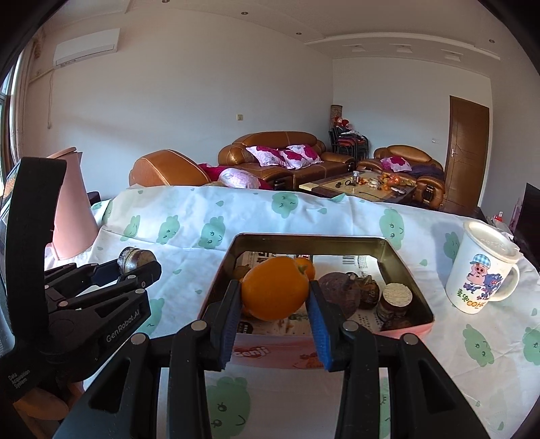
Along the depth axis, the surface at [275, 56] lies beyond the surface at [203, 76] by 55 centimetres.
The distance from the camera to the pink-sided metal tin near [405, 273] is 19 centimetres.
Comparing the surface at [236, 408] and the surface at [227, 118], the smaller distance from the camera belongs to the surface at [236, 408].
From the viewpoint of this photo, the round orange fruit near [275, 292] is 10 centimetres away.
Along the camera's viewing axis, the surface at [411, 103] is 277 centimetres out.
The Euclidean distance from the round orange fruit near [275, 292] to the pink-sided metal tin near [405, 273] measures 17 centimetres.
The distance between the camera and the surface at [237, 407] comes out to 11 centimetres.
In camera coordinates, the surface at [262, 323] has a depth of 19 centimetres.
